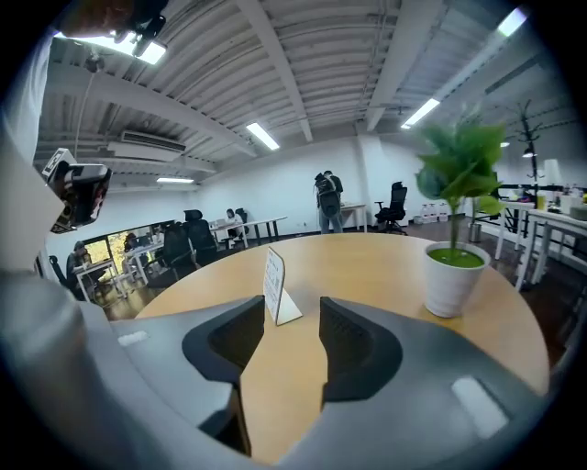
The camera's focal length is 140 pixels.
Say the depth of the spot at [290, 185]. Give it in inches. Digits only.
158.5

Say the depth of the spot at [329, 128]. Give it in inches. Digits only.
132.2

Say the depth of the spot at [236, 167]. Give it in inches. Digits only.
169.2

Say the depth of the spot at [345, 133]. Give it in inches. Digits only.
130.2

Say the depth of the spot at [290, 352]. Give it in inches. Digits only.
6.5

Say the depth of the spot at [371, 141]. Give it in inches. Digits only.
120.4

